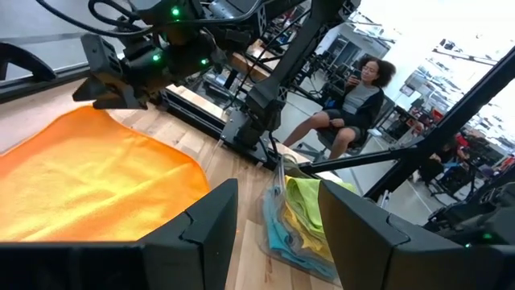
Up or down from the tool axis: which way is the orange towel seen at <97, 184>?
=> Go down.
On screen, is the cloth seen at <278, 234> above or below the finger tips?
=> The cloth seen at <278, 234> appears below the finger tips in the photo.
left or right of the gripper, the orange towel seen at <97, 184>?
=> I'm going with left.
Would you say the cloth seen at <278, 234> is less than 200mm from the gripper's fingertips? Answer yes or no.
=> no
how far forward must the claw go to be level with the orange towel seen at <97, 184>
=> Something like 218mm.
